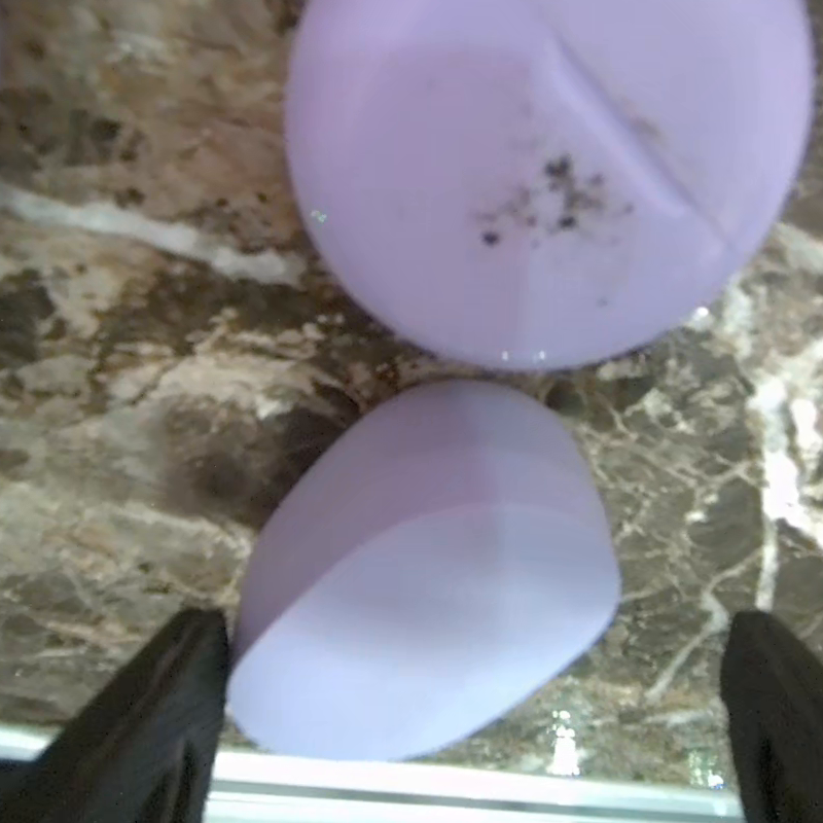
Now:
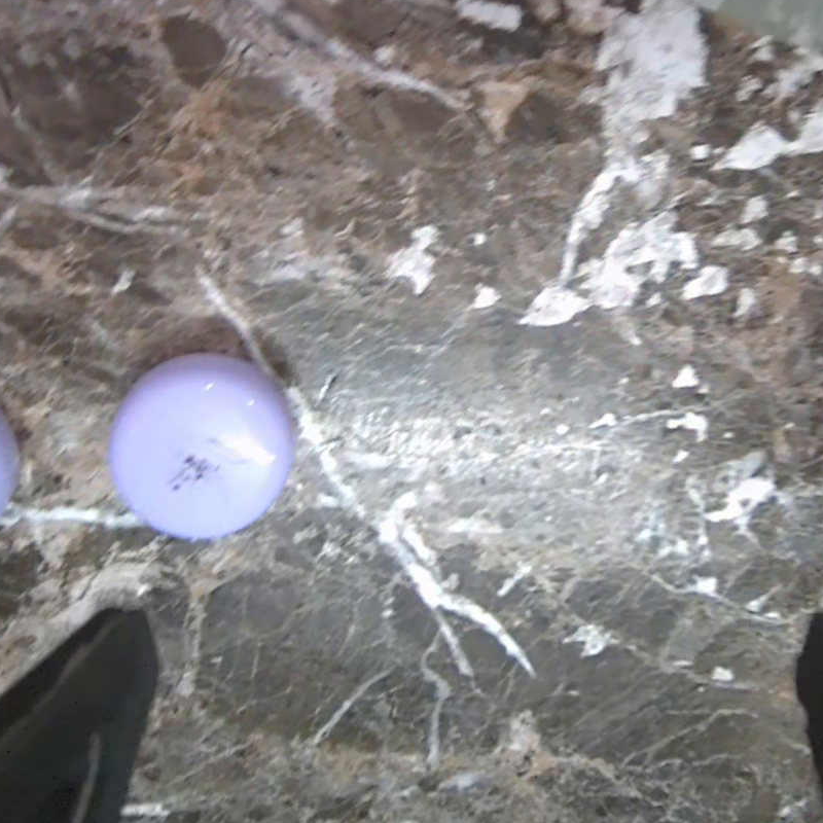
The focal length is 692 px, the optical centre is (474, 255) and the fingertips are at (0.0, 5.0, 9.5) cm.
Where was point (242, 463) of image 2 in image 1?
[686, 208]
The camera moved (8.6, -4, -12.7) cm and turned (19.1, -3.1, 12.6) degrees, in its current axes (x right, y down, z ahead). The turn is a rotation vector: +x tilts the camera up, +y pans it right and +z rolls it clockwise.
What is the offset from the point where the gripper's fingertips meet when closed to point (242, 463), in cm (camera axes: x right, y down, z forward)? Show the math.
Match in image 1: (686, 208)
Lens distortion: small
Without the rotation = (686, 208) rotated by (-19.1, 3.1, -12.6) degrees = (743, 390)
Shift in x = 743 - 242 = 501 px
Pixels from centre = 743 - 474 = 269 px
Depth = (focal length * move right - pixels from centre * move ahead) / shift = (692 * 8.6 - 269 * (-12.7)) / 501 = (5951.2 - (-3416.3)) / 501 = 9367.5 / 501 = 18.7 cm
Right of the camera ≈ -6.3 cm
Down from the camera ≈ 5.2 cm
From the fingertips = (right, down, depth) - fingertips = (-6.3, 5.2, 18.7) - (0.0, 5.0, 9.5) = (-6.3, 0.2, 9.2) cm
If I closed now, would that point be between the fingertips? no
